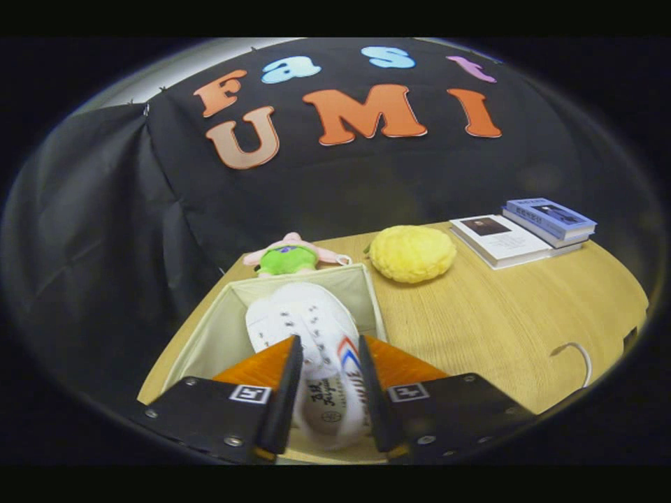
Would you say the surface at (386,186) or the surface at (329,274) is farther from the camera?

the surface at (386,186)

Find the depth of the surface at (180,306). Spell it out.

eighty centimetres

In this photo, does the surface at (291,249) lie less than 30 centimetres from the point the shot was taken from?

no

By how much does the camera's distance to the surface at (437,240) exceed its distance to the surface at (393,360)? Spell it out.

twenty-nine centimetres

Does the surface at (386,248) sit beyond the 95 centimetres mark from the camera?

no

